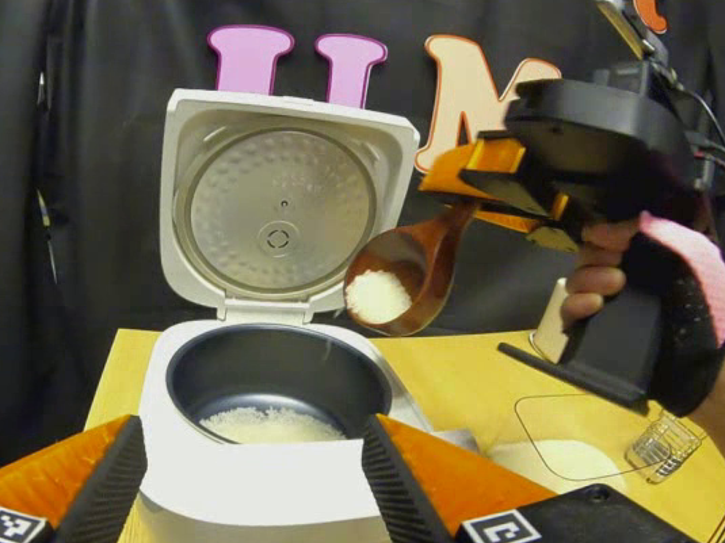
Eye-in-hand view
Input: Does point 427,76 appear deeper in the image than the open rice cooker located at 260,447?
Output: yep
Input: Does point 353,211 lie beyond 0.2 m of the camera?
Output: yep
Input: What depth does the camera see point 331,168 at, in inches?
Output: That's 14.3 in.
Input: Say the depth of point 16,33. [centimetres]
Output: Around 37.7 cm.
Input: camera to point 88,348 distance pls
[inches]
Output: I'd estimate 26.5 in.
